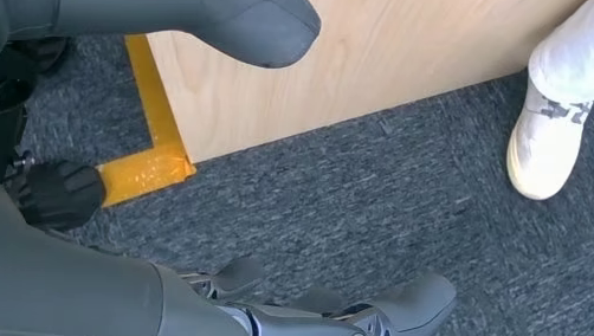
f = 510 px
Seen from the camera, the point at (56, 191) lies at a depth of 66 centimeters.
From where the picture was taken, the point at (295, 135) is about 74 centimeters away.
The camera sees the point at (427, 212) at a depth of 74 centimeters.
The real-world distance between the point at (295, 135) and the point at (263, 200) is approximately 11 centimeters.
